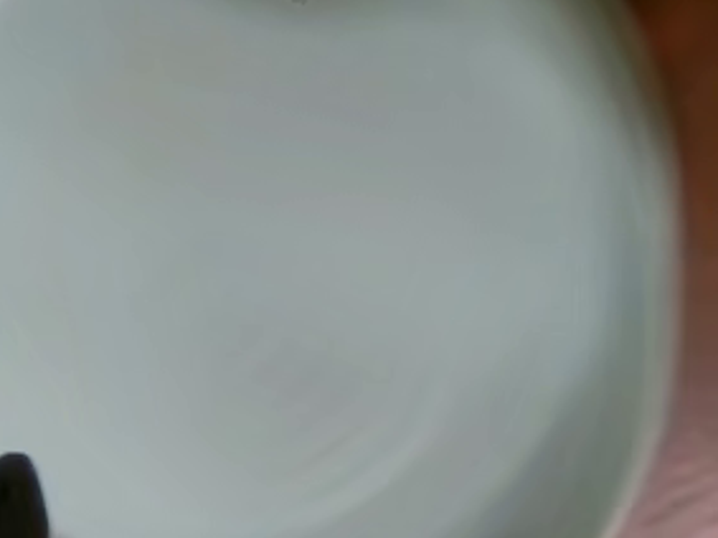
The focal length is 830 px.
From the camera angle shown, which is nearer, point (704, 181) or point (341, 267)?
point (704, 181)

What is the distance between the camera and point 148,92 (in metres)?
0.185

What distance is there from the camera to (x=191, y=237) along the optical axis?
0.194 meters

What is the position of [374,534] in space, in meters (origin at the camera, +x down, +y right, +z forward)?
(0.062, 0.004, 0.194)

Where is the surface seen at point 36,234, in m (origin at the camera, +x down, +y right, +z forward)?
(-0.009, -0.079, 0.203)

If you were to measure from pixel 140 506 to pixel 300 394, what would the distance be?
53 millimetres

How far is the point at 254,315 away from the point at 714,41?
11.6cm

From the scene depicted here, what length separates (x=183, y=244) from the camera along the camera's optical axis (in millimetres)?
195

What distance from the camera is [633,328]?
166mm

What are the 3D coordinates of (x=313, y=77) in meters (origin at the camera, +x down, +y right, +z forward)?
(-0.041, -0.010, 0.175)

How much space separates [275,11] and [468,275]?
69 millimetres

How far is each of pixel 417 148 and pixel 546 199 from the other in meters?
0.029

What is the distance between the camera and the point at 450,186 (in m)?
0.172

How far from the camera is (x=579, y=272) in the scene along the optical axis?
16.6 centimetres

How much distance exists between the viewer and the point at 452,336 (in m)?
0.182

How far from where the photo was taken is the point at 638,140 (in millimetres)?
158

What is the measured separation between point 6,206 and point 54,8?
0.166ft

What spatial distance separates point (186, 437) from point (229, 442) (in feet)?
0.038

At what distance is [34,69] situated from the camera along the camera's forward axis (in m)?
0.189

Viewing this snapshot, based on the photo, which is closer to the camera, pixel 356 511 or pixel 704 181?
pixel 704 181
